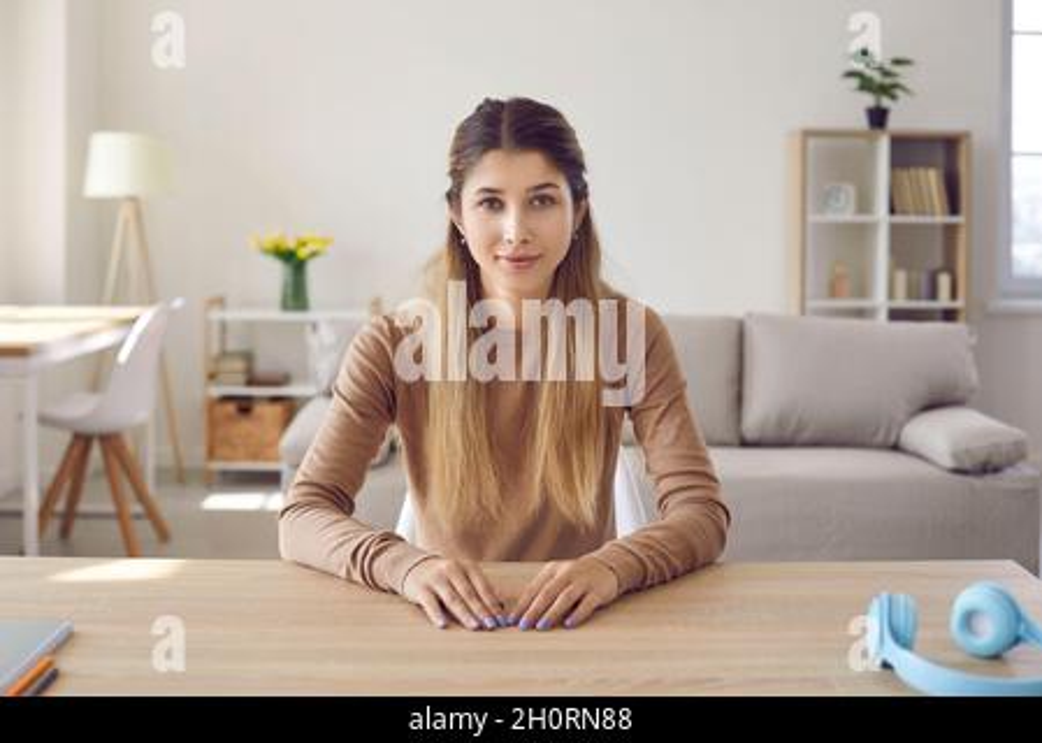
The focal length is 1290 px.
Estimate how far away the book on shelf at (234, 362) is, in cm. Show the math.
Opposite edges: (214, 361), (253, 361)
Physical span ~ 15.3 cm
Span in the image = 253 - 214 = 39 px
Distance from the camera = focal length * physical span / span in the image = 1290 * 15.3 / 39 = 506.1 cm
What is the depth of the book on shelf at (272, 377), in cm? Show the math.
Opposite edges: (248, 377), (291, 378)
Physical span ~ 16.9 cm
Span in the image = sqrt((291 - 248)**2 + (378 - 377)**2) = 43 px
Distance from the camera = focal length * physical span / span in the image = 1290 * 16.9 / 43 = 507.0 cm
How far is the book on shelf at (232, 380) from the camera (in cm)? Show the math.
Opposite edges: (212, 379), (249, 379)
Physical span ~ 14.1 cm
Span in the image = 249 - 212 = 37 px
Distance from the camera = focal length * physical span / span in the image = 1290 * 14.1 / 37 = 491.6 cm
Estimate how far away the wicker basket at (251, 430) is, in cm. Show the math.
Opposite edges: (207, 418), (292, 418)
Physical span ~ 32.7 cm
Span in the image = 292 - 207 = 85 px
Distance from the camera = focal length * physical span / span in the image = 1290 * 32.7 / 85 = 496.3 cm
